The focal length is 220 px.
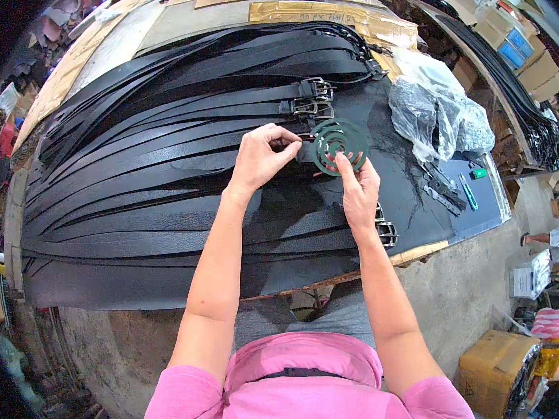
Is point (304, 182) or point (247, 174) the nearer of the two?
point (247, 174)

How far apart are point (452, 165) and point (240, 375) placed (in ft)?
2.188

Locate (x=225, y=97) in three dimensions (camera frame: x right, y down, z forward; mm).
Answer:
(-119, -235, 401)

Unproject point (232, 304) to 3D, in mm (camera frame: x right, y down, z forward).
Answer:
(-74, 141, 298)

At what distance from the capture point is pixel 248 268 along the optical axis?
1.143 feet

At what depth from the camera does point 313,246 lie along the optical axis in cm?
35.1

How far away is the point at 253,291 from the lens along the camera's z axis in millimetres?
343

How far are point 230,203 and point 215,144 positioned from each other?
178mm

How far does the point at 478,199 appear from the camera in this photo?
38.8cm

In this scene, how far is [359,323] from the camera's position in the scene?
15.24 inches

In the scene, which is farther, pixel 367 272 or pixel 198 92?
pixel 198 92

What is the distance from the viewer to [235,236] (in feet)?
0.970

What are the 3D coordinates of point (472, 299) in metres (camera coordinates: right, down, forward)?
(1.423, 0.666, 1.000)

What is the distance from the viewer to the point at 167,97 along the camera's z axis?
1.276 ft

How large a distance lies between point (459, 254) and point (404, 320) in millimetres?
1356

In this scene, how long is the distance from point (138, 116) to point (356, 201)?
49.6cm

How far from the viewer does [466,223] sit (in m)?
0.372

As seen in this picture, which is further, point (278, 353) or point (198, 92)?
point (198, 92)

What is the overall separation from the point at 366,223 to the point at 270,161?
0.161 metres

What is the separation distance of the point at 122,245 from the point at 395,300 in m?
0.509

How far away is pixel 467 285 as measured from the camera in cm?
102.2
